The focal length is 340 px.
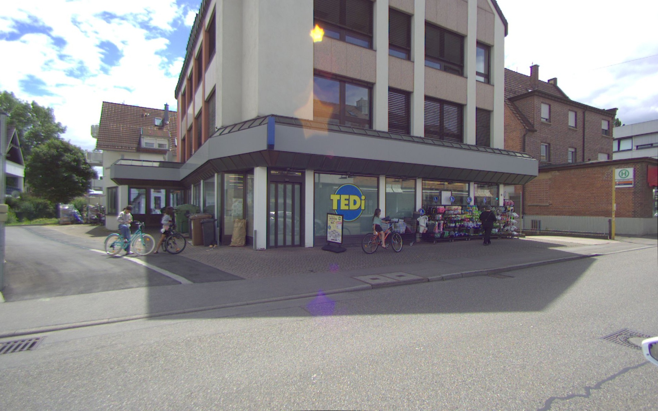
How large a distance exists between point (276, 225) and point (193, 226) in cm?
322

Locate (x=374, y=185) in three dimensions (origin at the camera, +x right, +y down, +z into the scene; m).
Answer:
(1.63, -0.82, 12.92)

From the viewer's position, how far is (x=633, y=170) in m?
19.2

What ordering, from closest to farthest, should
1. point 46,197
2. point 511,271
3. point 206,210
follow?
point 511,271 → point 206,210 → point 46,197

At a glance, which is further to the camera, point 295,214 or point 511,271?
point 295,214

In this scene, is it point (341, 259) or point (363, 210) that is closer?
point (341, 259)

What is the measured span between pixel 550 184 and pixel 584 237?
8.12m

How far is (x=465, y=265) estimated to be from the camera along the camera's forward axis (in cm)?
909

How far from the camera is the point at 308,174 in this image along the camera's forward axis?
11482mm

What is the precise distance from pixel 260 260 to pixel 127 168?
47.1 feet

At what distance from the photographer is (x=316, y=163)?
429 inches

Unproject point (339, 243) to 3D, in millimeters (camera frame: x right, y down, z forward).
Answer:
(287, 1207, 11871)

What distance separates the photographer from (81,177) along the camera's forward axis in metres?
39.3

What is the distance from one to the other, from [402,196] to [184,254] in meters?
8.39

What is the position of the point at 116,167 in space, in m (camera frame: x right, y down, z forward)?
(-11.97, -2.14, 18.73)

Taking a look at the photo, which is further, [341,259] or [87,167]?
[87,167]

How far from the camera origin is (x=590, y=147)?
97.6 feet

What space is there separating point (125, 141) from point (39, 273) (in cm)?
3211

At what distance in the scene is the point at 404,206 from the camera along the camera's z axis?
13.7 m

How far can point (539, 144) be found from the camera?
2844 cm

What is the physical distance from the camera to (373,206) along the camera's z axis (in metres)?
12.9

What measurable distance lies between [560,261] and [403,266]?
17.4 ft

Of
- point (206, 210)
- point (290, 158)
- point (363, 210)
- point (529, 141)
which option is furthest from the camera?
point (529, 141)
